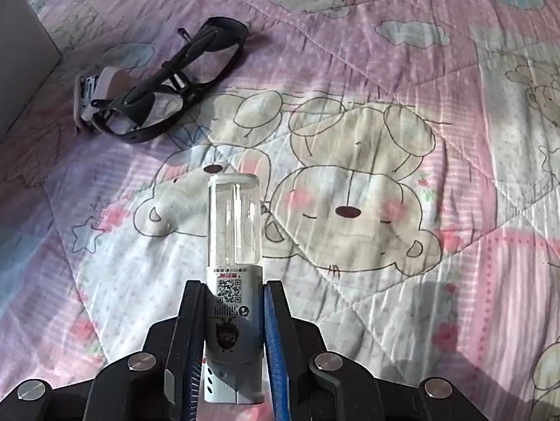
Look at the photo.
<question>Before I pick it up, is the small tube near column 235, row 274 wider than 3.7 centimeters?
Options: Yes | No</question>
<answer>No</answer>
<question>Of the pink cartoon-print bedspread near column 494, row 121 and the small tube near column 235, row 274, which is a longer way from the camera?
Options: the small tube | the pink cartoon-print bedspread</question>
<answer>the pink cartoon-print bedspread</answer>
